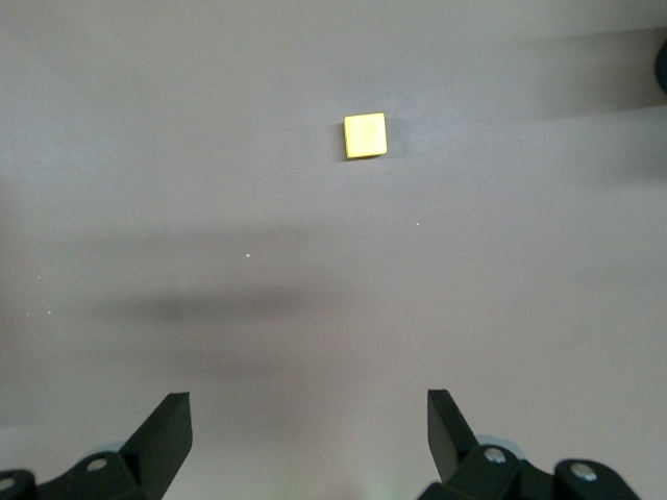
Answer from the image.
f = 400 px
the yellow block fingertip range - 0.400 meters
